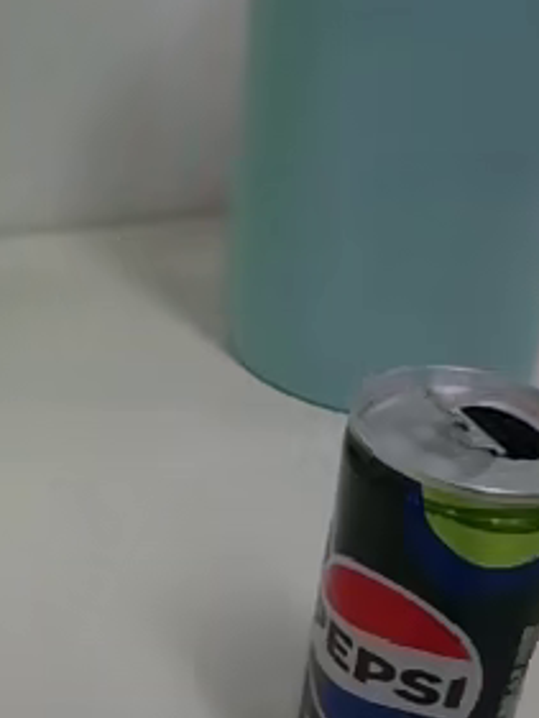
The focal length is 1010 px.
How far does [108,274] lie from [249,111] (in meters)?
0.149

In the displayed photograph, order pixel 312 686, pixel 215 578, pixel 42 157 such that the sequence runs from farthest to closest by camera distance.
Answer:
pixel 42 157, pixel 215 578, pixel 312 686

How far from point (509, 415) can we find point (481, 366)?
211 millimetres

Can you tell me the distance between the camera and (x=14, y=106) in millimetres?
542

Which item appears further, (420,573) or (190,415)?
(190,415)

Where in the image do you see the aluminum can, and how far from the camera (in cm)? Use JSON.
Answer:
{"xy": [448, 619], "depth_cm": 19.2}

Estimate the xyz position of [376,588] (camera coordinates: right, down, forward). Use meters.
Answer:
(0.021, 0.046, 0.196)

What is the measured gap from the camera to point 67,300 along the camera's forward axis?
1.633 ft

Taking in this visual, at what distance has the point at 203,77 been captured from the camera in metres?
0.599

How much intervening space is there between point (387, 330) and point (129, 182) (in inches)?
9.73

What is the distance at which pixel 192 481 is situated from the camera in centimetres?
36.6

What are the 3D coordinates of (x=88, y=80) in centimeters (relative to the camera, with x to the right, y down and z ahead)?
(-9.5, -14.6, 56.0)

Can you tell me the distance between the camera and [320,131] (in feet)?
1.260

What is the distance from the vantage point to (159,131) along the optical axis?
23.48 inches

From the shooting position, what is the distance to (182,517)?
34.5cm

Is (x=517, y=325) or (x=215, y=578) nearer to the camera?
(x=215, y=578)

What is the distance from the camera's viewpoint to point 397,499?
188 millimetres

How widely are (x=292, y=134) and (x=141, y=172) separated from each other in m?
0.223
